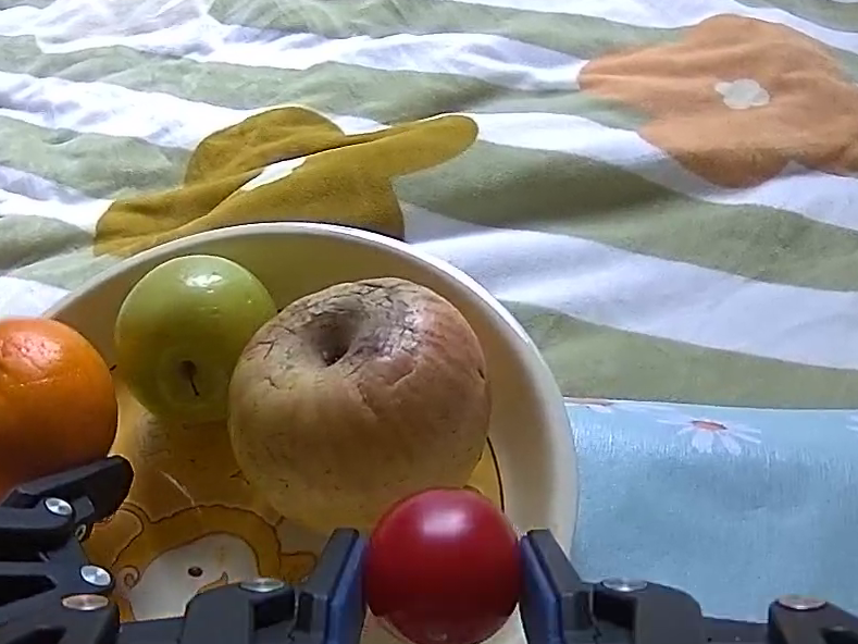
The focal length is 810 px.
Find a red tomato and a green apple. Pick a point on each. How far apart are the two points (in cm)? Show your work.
Red tomato: pixel (446, 559), depth ≈ 13.0 cm
Green apple: pixel (186, 323), depth ≈ 23.9 cm
Difference across the image ≈ 8.9 cm
Depth difference = 23.9 - 13.0 = 10.9 cm
Distance = √(difference across the image² + depth difference²) = √(8.9² + 10.9²) = 14.1 cm
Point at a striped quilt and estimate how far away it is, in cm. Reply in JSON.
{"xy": [742, 147], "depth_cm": 61.4}
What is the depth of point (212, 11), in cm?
83.2
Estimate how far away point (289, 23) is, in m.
0.807
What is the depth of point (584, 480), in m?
0.255
